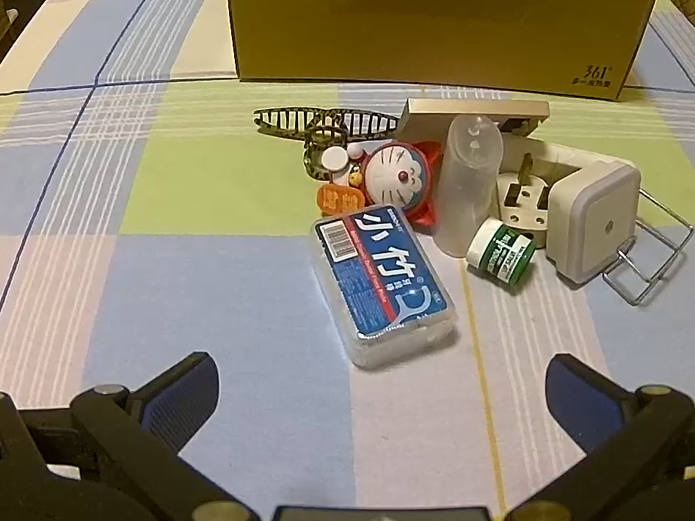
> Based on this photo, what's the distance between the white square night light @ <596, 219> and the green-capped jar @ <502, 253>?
0.059 metres.
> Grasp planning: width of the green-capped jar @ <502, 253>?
0.036 metres.
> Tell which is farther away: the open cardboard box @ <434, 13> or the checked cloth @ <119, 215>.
The open cardboard box.
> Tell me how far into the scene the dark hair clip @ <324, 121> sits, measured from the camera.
0.376 metres.
